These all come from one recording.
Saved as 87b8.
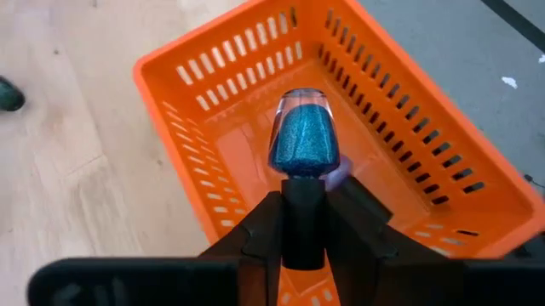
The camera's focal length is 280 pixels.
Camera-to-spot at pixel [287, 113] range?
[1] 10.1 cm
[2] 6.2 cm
[1] 10.1 cm
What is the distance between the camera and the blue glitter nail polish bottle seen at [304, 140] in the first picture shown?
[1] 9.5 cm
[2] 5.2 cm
[1] 9.5 cm
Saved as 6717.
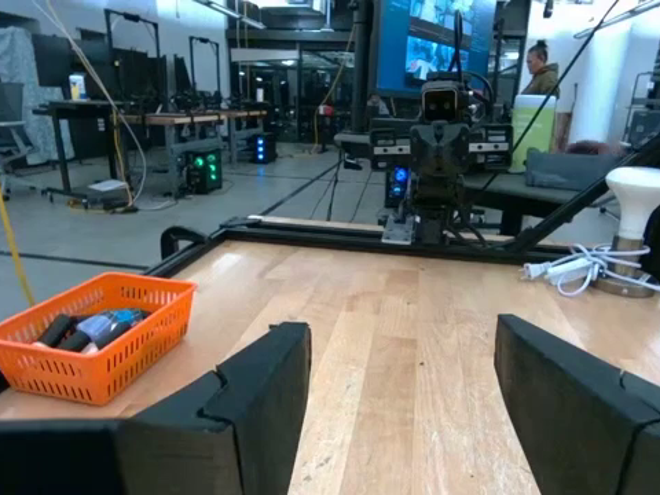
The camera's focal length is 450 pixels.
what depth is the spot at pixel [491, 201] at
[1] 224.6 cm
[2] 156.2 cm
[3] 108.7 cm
[3] 108.7 cm
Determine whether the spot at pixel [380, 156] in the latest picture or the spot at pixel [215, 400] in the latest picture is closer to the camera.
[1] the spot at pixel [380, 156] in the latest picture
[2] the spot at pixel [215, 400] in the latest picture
[2] the spot at pixel [215, 400] in the latest picture
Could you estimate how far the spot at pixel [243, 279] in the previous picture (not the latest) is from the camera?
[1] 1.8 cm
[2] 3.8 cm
[2] 3.8 cm
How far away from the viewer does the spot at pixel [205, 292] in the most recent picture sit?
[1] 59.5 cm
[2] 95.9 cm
[1] 59.5 cm
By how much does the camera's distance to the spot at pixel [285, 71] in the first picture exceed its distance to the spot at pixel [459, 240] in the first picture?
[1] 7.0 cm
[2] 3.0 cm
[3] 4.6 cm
[1] 7.0 cm
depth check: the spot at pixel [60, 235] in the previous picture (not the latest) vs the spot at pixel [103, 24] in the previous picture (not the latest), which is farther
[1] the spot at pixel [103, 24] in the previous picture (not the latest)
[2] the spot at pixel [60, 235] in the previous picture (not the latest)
[1] the spot at pixel [103, 24] in the previous picture (not the latest)
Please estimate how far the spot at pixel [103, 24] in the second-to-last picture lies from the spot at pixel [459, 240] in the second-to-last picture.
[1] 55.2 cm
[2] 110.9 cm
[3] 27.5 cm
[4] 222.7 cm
[3] 27.5 cm
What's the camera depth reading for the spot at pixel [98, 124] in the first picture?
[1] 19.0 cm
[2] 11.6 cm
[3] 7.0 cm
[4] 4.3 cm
[1] 19.0 cm
